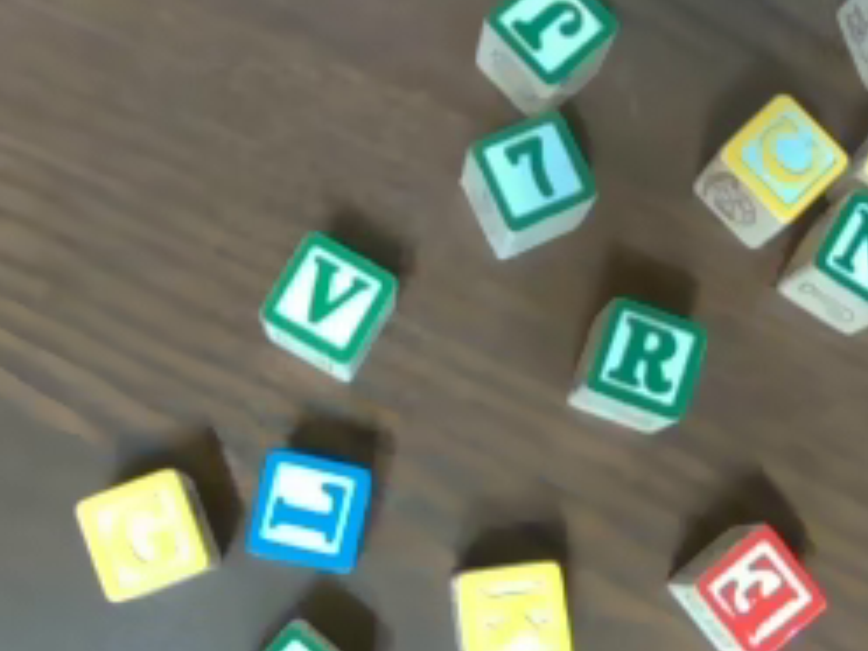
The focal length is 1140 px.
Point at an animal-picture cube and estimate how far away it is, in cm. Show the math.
Position in the image: (782, 159)
Edges: (721, 221), (818, 124)
Size in the image = √((818 − 721)² + (221 − 124)²) = 137 px
Real size ≈ 4.0 cm
Depth = focal length × real size / size in the image = 1140 × 4.0 / 137 = 33.3 cm
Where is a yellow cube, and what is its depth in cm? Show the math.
Position in the image: (509, 596)
Edges: (460, 628), (564, 613)
Size in the image = √((564 − 460)² + (628 − 613)²) = 105 px
Real size ≈ 3.0 cm
Depth = focal length × real size / size in the image = 1140 × 3.0 / 105 = 32.6 cm
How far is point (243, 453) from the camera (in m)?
0.354
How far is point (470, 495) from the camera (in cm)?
35.6
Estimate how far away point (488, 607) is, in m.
0.324
